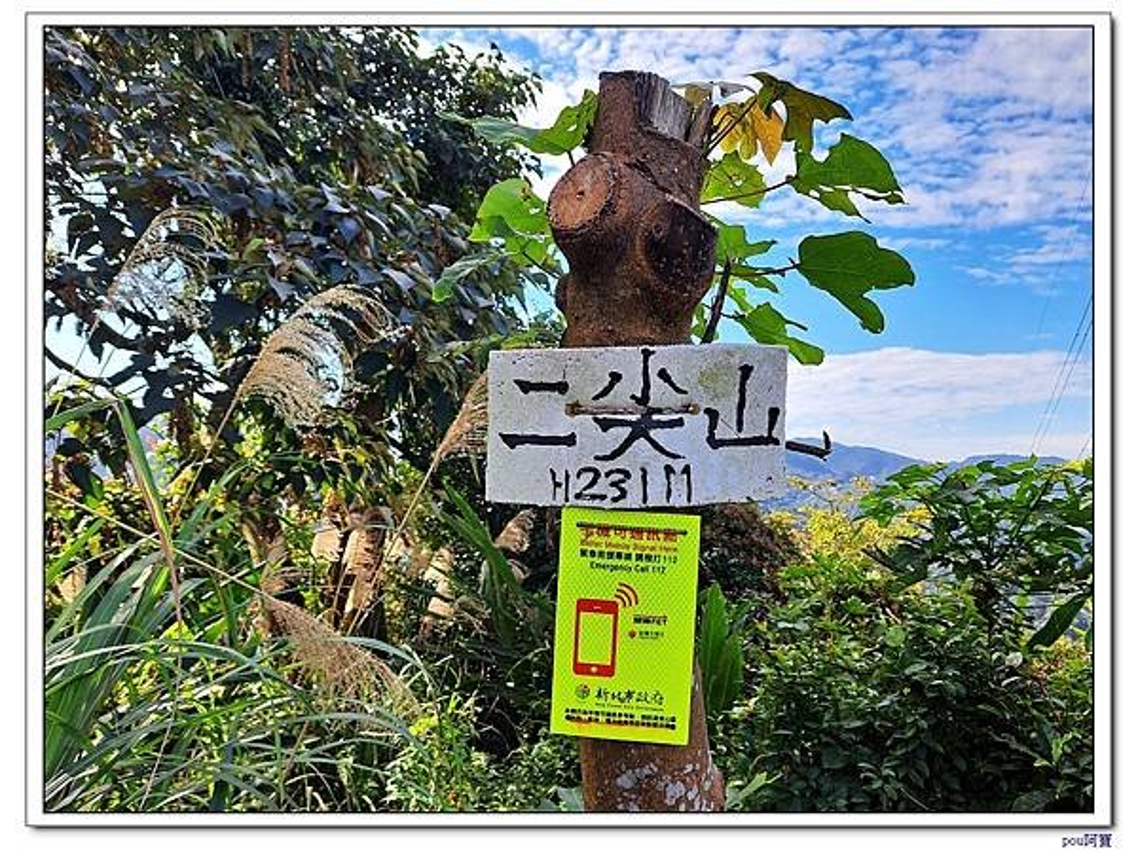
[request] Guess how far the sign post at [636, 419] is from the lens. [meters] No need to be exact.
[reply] It's about 2.5 m away.
